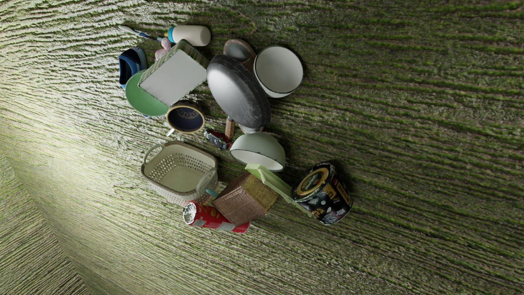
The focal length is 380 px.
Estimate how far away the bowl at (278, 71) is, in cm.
85.2
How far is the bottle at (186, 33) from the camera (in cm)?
97.5
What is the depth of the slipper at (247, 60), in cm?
96.7
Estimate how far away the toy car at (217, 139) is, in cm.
113.8
